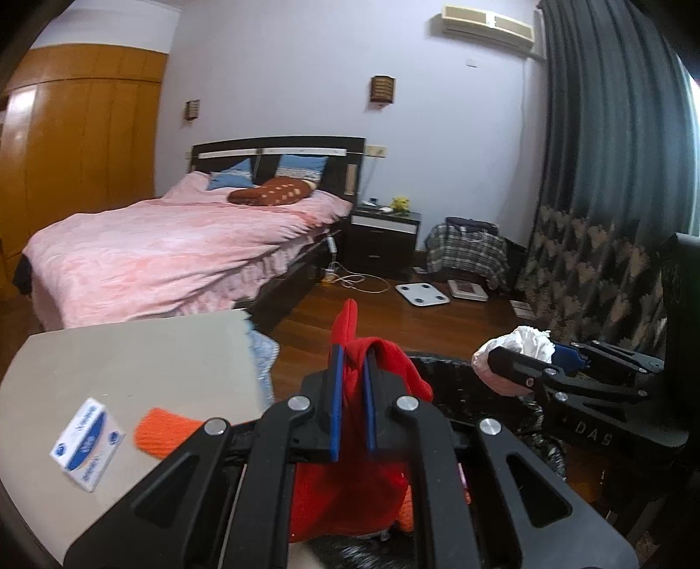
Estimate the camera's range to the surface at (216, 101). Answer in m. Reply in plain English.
From where the picture was taken, the surface at (216, 101) is about 2.14 meters away.
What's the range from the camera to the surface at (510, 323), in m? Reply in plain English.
The scene depth at the surface at (510, 323) is 1.56 meters.
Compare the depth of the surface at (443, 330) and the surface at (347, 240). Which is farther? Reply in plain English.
Of the pair the surface at (443, 330) and the surface at (347, 240), the one farther out is the surface at (347, 240).
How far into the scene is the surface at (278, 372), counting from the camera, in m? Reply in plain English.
The scene depth at the surface at (278, 372) is 1.04 meters.
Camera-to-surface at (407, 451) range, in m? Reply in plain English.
The distance between the lens and the surface at (407, 451) is 0.06 meters.
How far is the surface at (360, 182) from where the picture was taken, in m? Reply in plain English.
The distance between the lens and the surface at (360, 182) is 2.16 meters.
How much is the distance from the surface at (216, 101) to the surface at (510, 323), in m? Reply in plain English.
A string stretched from the surface at (216, 101) to the surface at (510, 323) would measure 3.45 meters.
